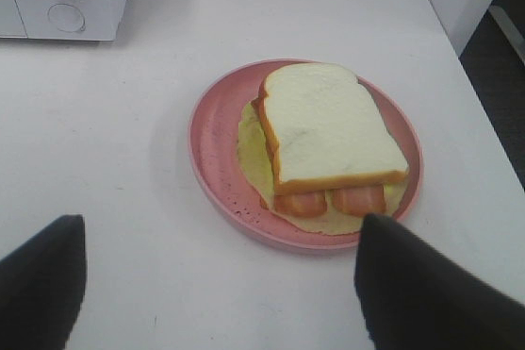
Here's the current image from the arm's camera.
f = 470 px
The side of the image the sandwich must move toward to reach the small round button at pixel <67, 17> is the left.
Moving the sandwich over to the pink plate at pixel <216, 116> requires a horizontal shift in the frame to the left.
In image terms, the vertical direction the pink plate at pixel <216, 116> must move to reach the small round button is up.
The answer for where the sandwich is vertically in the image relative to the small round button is down.
